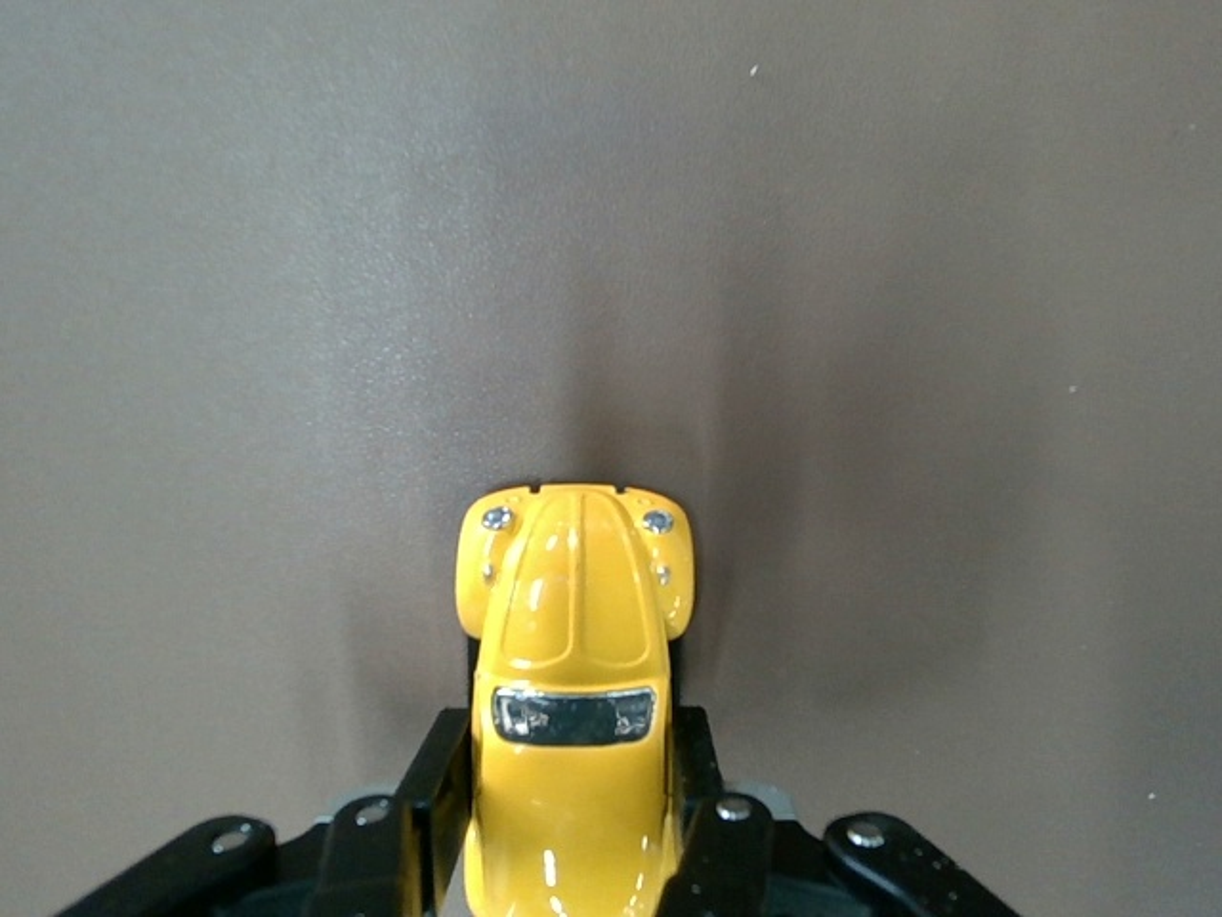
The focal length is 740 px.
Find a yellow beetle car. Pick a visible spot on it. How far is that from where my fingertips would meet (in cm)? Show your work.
Where the fingertips would meet: pixel (570, 746), depth: about 16.4 cm
Yellow beetle car: pixel (575, 587), depth: about 13.3 cm
Forward = object depth - fingertip depth = 13.3 - 16.4 = -3.1 cm
Right of the fingertips: about 0.3 cm
Down from the fingertips: about -4.1 cm
Distance = sqrt(forward^2 + right^2 + down^2) = sqrt((-3.1)^2 + 0.3^2 + (-4.1)^2) = 5.1 cm
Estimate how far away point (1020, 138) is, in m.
0.15
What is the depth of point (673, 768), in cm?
14.0
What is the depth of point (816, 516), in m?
0.16
